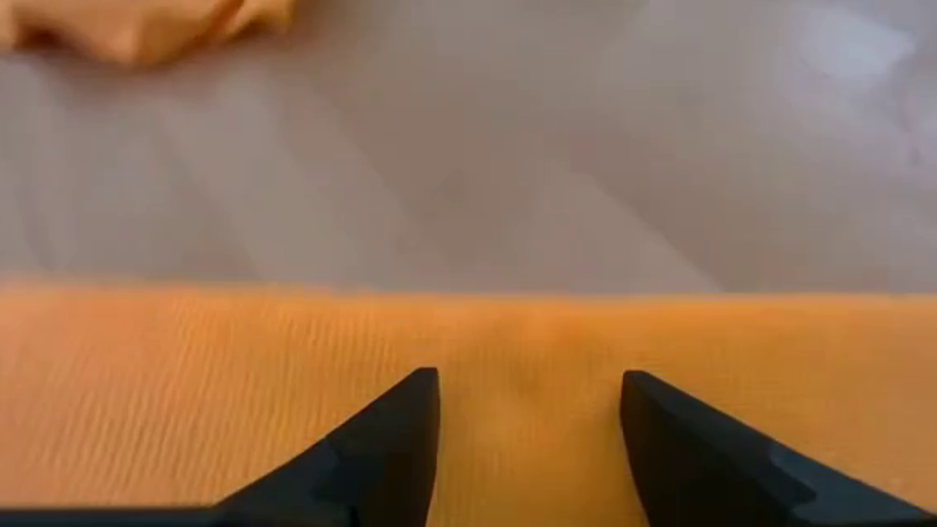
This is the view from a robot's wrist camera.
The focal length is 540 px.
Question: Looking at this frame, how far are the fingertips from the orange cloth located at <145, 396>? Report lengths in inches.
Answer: 3.3 inches

